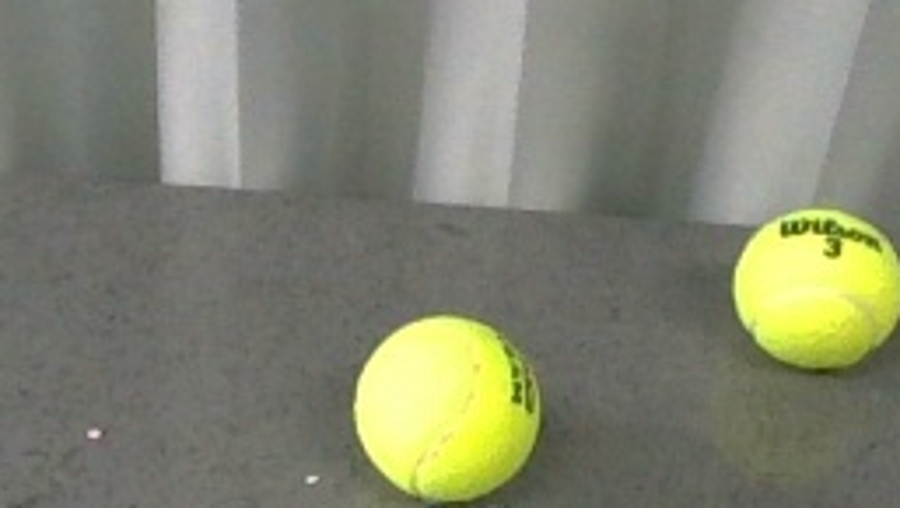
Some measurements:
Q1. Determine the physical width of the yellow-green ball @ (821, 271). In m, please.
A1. 0.067 metres.

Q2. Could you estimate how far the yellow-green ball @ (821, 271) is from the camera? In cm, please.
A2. 57.2 centimetres.

